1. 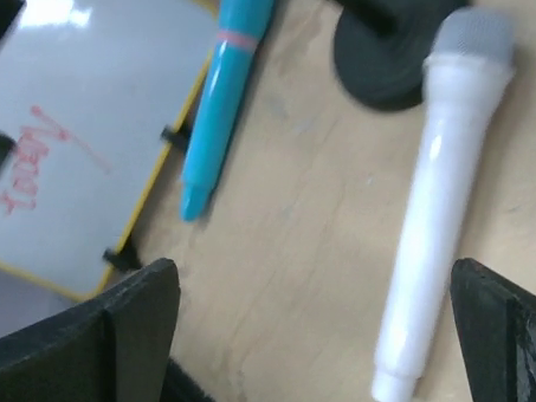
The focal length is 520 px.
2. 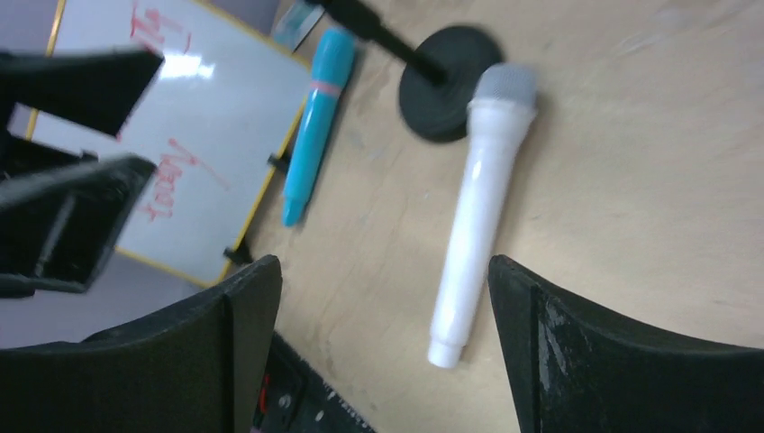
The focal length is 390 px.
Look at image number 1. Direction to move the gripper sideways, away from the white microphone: left.
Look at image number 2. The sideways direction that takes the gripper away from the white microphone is left.
